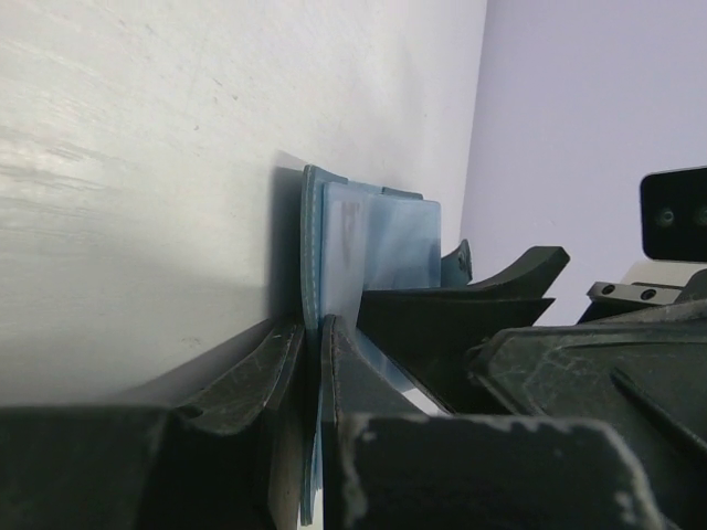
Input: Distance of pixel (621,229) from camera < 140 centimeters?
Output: Yes
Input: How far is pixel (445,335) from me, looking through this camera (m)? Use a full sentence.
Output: The distance from the camera to pixel (445,335) is 0.216 meters.
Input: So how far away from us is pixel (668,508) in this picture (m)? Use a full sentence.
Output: Relative to the camera, pixel (668,508) sits at a depth of 0.123 meters.
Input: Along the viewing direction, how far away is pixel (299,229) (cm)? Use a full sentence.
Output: Along the camera's viewing axis, pixel (299,229) is 15.0 centimeters out.
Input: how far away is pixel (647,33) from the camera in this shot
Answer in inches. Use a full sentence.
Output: Pixel (647,33) lies at roughly 27.0 inches from the camera.
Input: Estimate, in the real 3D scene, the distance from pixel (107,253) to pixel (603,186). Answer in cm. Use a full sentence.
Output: The distance separating pixel (107,253) and pixel (603,186) is roughly 74.5 centimeters.
